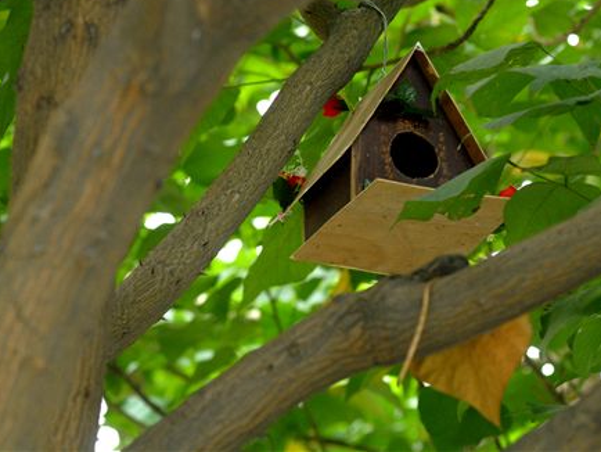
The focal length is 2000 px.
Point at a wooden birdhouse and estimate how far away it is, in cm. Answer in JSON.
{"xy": [392, 176], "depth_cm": 186.8}
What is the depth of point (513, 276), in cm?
141.3
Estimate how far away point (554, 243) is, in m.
1.41
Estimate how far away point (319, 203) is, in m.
1.93
